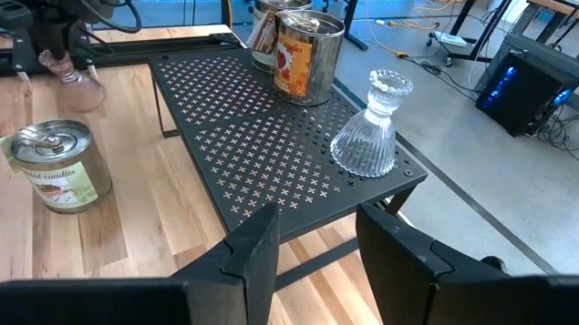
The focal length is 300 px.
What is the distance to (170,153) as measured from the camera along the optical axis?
0.46 metres

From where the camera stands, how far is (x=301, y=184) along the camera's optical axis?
0.898 ft

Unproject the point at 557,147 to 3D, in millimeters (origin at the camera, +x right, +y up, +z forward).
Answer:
(2057, 119, 2210)

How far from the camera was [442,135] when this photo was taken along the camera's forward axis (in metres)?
2.11

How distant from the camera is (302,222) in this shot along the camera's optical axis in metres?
0.24

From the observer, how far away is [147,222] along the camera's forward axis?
37.1 centimetres

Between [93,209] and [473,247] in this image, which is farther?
[473,247]

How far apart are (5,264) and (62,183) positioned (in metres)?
0.10

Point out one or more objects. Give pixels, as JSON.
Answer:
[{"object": "clear glass holder", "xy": [371, 127]}]

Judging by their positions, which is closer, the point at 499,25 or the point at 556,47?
the point at 556,47

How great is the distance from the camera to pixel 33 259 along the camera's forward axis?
32.0 cm

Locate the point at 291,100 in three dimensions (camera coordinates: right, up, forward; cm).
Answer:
(0.2, 7.6, 36.4)

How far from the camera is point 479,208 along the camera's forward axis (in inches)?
64.03

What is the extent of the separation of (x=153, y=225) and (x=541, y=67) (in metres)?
2.65

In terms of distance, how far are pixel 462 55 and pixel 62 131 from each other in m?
3.44

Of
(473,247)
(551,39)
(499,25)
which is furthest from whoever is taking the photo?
(499,25)

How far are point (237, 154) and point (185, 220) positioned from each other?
0.487 ft

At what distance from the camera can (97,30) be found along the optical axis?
0.69m
